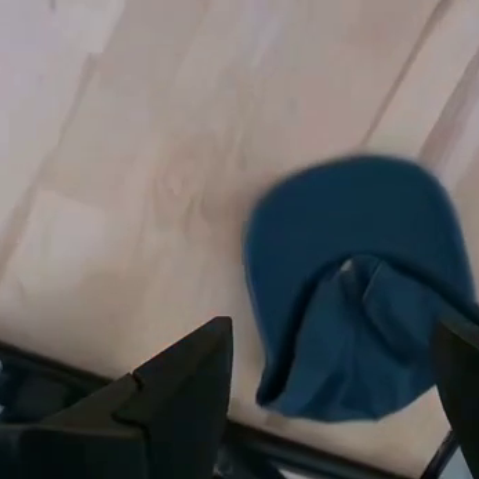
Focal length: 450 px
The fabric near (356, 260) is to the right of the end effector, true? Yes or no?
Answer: Yes.
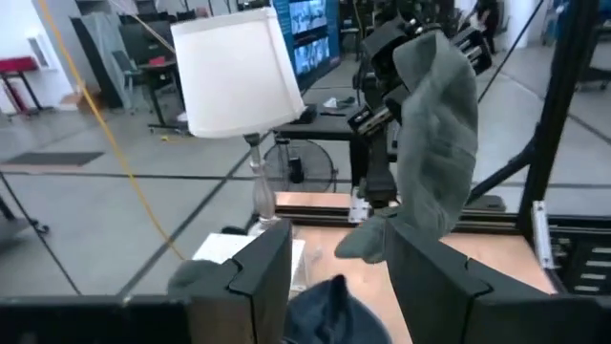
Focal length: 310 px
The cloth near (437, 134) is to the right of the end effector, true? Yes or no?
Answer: Yes.
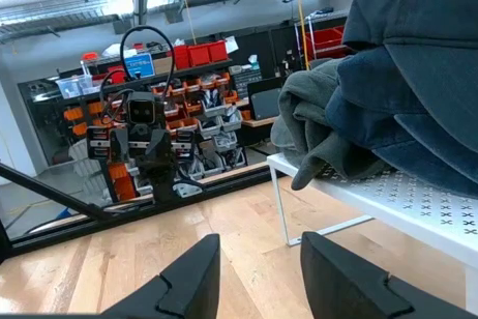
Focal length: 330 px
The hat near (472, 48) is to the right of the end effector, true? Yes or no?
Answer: Yes.
